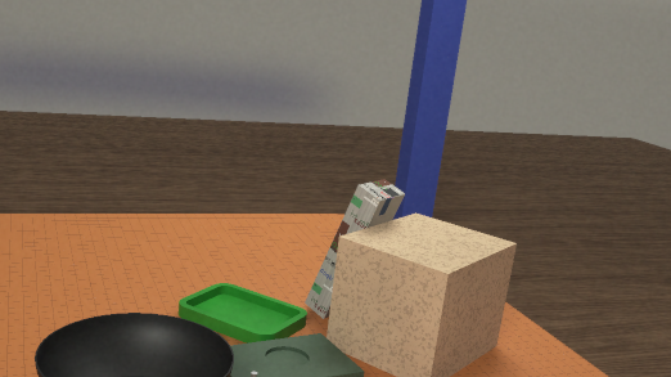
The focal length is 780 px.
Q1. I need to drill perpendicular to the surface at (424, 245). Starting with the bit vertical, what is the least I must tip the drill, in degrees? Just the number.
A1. 0

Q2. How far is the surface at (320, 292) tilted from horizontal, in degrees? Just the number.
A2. 90

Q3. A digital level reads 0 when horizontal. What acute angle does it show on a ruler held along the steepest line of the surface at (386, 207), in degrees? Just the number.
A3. 71

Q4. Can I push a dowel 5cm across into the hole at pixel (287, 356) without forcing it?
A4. No.

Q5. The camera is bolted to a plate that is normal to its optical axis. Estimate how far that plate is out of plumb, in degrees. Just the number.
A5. 14

